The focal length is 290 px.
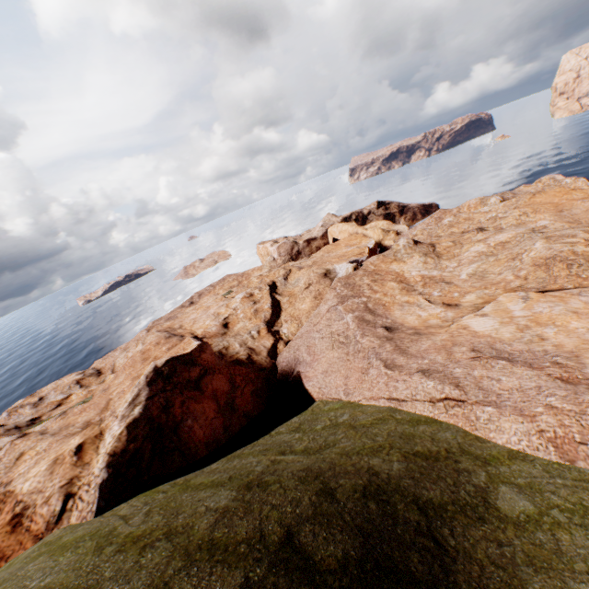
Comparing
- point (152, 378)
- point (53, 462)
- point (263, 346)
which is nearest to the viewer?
point (53, 462)

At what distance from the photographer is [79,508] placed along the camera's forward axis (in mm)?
12523

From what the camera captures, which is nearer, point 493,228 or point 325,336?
point 325,336

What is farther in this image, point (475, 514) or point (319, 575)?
point (475, 514)

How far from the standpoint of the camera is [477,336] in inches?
806

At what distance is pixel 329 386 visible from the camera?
2522cm

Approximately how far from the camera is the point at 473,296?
26.4m

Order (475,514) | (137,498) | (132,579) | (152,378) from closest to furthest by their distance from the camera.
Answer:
(132,579) → (475,514) → (137,498) → (152,378)

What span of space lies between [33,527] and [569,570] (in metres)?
19.6

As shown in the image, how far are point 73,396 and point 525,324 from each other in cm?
4465

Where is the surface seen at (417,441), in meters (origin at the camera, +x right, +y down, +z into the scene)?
(6.37, 7.61, 15.26)

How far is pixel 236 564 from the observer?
7695 millimetres

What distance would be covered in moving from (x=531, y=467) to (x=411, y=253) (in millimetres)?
29675

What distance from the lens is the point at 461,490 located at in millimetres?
11688

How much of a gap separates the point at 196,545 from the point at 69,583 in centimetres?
304

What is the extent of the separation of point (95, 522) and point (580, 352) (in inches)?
971

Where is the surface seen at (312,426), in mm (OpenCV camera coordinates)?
(1169, 8604, 19188)

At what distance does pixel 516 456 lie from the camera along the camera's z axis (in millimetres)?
13289

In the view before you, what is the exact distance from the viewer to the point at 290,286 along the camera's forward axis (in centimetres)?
4981

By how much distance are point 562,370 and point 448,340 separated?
6494 millimetres

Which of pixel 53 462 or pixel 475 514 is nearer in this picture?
pixel 475 514

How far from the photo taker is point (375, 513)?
1009 centimetres

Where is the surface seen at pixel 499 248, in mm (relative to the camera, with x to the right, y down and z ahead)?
(22065, -4909, 31734)
